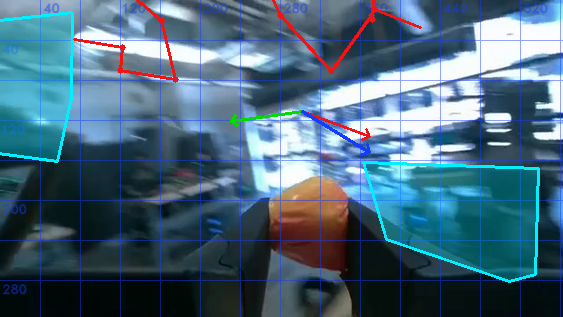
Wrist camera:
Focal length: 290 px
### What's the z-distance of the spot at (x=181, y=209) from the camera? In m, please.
3.66 m.

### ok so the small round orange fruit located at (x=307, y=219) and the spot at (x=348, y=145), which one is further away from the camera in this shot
The spot at (x=348, y=145).

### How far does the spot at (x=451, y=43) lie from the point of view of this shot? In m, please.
3.28 m.

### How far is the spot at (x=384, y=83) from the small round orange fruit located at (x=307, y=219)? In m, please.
3.99 m.

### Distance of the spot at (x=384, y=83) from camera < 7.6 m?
Yep.

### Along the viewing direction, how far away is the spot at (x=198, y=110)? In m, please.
4.13 m.

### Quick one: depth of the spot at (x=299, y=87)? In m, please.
4.28 m.

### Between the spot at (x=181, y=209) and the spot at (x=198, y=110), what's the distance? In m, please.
1.43 m.

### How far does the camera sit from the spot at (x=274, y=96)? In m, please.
4.47 m.

